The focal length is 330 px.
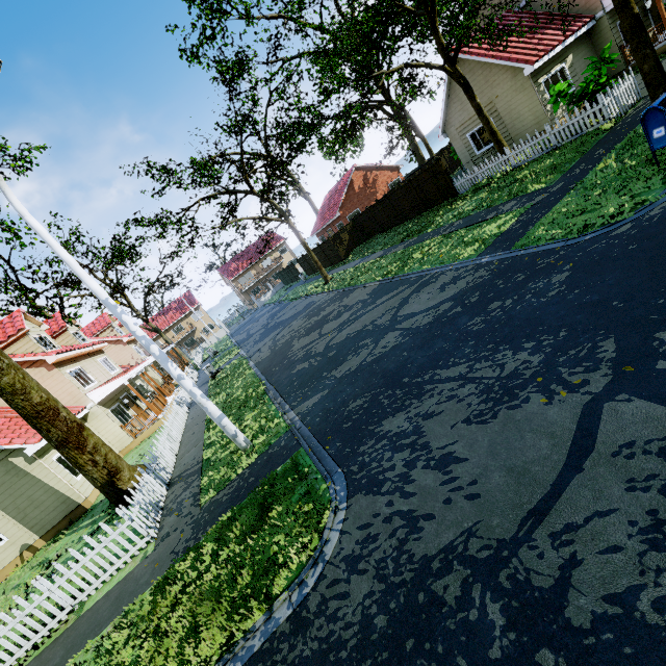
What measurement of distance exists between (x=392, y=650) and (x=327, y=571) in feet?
4.24

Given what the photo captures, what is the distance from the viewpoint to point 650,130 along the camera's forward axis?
22.8ft

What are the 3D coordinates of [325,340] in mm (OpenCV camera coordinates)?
(-303, 303, 12922)

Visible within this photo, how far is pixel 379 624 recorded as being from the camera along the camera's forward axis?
325 cm

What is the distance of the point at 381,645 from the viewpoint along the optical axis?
3094mm

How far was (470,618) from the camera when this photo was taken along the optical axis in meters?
2.84

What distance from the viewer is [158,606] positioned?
5582 mm

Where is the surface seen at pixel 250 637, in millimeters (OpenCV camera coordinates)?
(-1006, 3703, 4051)

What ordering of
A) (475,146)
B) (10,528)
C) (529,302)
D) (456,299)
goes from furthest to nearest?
(475,146) → (10,528) → (456,299) → (529,302)

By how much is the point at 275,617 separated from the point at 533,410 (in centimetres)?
408

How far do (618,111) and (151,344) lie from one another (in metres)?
17.2

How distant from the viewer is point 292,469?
21.6 ft

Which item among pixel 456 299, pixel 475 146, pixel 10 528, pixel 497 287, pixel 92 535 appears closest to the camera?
pixel 497 287

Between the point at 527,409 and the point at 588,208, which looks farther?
the point at 588,208

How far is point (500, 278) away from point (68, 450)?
1372 centimetres

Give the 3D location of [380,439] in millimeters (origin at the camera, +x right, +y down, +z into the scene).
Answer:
(803, 1808, 5645)

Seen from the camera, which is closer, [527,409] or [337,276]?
[527,409]

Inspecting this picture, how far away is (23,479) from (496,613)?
17.2 metres

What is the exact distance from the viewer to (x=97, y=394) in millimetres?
17953

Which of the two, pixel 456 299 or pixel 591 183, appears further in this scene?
pixel 591 183

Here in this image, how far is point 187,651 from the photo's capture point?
4387mm

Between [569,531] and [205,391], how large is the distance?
769 inches

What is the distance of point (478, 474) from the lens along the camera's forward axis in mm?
3932
